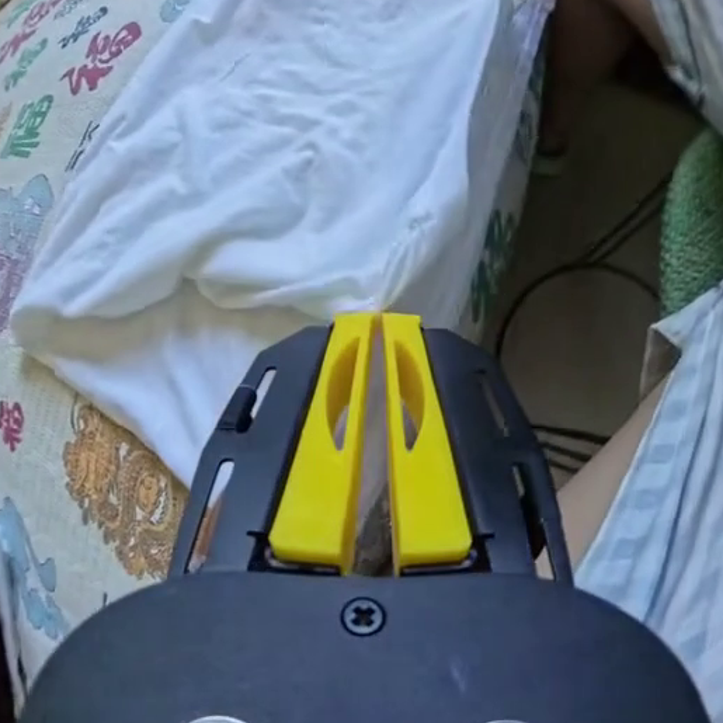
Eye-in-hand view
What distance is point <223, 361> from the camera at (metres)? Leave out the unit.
0.231
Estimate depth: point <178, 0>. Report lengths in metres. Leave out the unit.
0.287
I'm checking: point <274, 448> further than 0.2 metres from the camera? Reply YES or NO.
NO.
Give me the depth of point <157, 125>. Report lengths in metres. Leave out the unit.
0.250
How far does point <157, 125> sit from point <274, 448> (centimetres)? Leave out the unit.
29.9
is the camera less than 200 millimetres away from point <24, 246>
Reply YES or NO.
NO.
